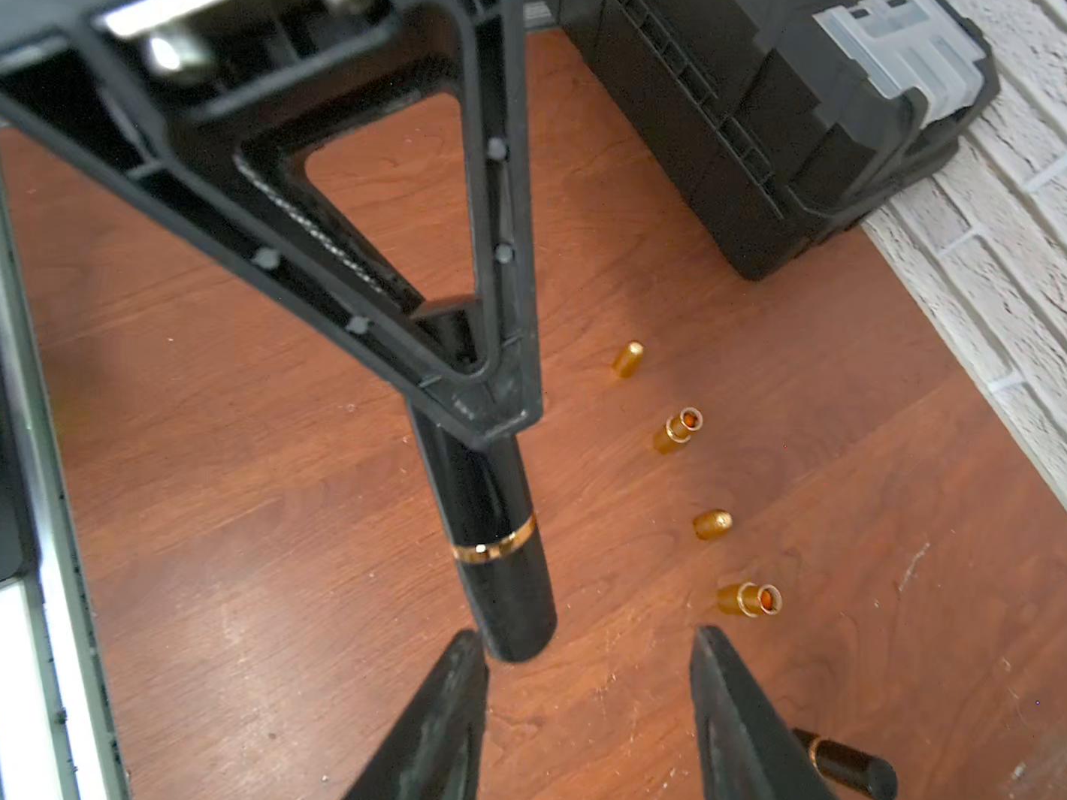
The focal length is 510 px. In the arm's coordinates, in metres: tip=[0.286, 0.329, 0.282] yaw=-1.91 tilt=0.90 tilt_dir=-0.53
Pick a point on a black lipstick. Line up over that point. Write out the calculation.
Black lipstick: pixel (500, 553)
Where the gripper would land: (500, 625)
Error right in the picture ~ -0.018 m
Error up in the picture ~ 0.019 m
Picture right, in the arm's axes = (cos(yaw), sin(yaw)) = (cos(-1.91), sin(-1.91)) = (-0.333, -0.943)
Picture up, in the arm's axes = (-sin(yaw), cos(yaw)) = (0.943, -0.333)
Move = error right * picture right + error up * picture up = -0.018 * (-0.333, -0.943) + 0.019 * (0.943, -0.333) = (0.024, 0.011) m
New position = tip + move = (0.286, 0.329) + (0.024, 0.011) = (0.310, 0.340) m
Length of the move = sqrt(0.024**2 + 0.011**2) = 0.026 m
Lined up already (within 0.02 m)? 0.026 >= 0.02, so no
